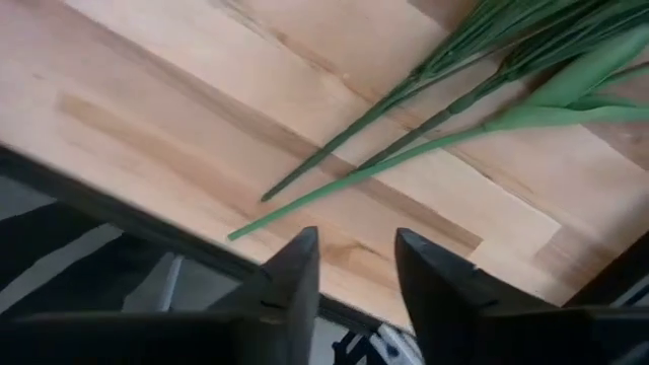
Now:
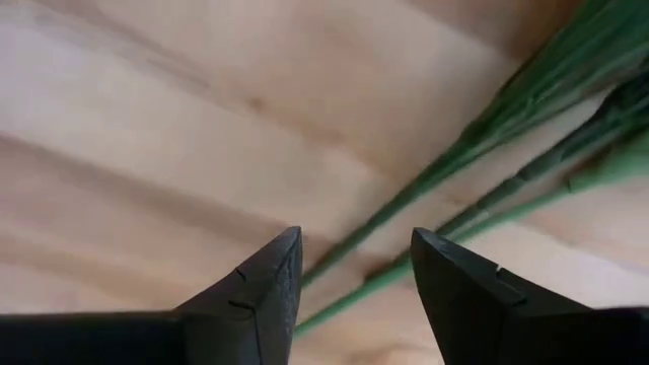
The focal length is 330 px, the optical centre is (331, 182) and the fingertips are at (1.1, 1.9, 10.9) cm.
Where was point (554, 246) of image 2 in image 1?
[475, 176]
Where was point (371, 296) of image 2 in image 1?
[335, 194]
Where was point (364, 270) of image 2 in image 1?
[334, 172]
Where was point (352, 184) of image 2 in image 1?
[335, 103]
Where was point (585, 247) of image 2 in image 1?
[497, 179]
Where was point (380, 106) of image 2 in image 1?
[359, 49]
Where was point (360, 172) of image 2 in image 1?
[341, 94]
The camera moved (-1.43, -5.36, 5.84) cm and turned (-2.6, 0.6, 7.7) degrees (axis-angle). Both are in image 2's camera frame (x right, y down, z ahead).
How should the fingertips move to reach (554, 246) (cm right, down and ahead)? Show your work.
Match in image 1: (475, 176)
Lens distortion: small
Without the rotation = (475, 176) rotated by (2.6, -0.6, -7.7) degrees = (468, 142)
Parallax in y = 142 - 246 = -104 px
Pixels from centre = 142 - 182 = -40 px
Depth = (focal length * move down - pixels from centre * move ahead) / parallax = (330 * (-5.36) - (-40) * 5.84) / (-104) = (-1768.8 - (-233.6)) / (-104) = -1535.2 / (-104) = 14.8 cm
Right of the camera = (x - centre x) * depth / focal length = (554 - 331) * 14.8 / 330 = 10.0 cm
Down from the camera = (y - centre y) * depth / focal length = (246 - 182) * 14.8 / 330 = 2.9 cm
From the fingertips = (right, down, depth) - fingertips = (10.0, 2.9, 14.8) - (1.1, 1.9, 10.9) = (8.9, 1.0, 3.9) cm
Would closing now pinch that exact spot? no
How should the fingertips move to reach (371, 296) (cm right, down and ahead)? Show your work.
Match in image 1: (335, 194)
Lens distortion: small
Without the rotation = (335, 194) rotated by (2.6, -0.6, -7.7) degrees = (332, 179)
Parallax in y = 179 - 296 = -117 px
Pixels from centre = 179 - 182 = -3 px
Depth = (focal length * move down - pixels from centre * move ahead) / parallax = (330 * (-5.36) - (-3) * 5.84) / (-117) = (-1768.8 - (-17.52)) / (-117) = -1751.28 / (-117) = 15.0 cm
Right of the camera = (x - centre x) * depth / focal length = (371 - 331) * 15.0 / 330 = 1.8 cm
Down from the camera = (y - centre y) * depth / focal length = (296 - 182) * 15.0 / 330 = 5.2 cm
From the fingertips = (right, down, depth) - fingertips = (1.8, 5.2, 15.0) - (1.1, 1.9, 10.9) = (0.7, 3.3, 4.1) cm
Would closing now pinch that exact spot? no
